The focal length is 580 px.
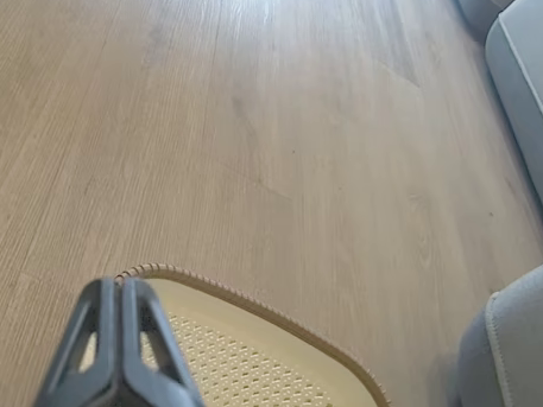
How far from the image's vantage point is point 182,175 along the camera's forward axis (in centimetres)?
80.1

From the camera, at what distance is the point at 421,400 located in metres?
0.824

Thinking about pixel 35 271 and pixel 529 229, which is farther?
pixel 529 229

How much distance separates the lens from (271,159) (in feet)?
3.111

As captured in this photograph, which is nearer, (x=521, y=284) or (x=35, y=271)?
(x=35, y=271)

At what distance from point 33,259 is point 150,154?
25.7cm

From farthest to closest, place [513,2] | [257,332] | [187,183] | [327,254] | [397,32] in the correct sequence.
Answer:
[513,2] > [397,32] > [327,254] > [187,183] > [257,332]

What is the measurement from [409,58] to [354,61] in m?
0.242

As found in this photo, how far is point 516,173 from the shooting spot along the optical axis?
148.7 centimetres

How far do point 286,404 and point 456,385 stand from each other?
1.303 ft

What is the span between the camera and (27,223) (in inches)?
23.61

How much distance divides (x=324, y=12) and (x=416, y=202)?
0.543 meters

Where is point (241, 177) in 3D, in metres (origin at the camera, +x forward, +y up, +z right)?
(0.877, 0.039, -0.047)

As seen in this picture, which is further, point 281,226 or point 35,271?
point 281,226

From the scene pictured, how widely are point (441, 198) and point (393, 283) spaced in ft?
1.023

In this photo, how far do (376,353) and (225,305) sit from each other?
383 mm

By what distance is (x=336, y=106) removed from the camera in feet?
3.869

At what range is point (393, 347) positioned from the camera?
0.856 metres

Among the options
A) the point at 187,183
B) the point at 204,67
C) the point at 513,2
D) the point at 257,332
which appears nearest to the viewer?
the point at 257,332

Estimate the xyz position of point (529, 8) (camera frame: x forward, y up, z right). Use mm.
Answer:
(1713, 512, 659)

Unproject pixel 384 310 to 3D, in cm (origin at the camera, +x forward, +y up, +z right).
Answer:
(89.1, -15.5, 15.7)

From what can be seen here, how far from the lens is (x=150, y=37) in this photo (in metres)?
0.948

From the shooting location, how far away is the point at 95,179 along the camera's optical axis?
0.699 m
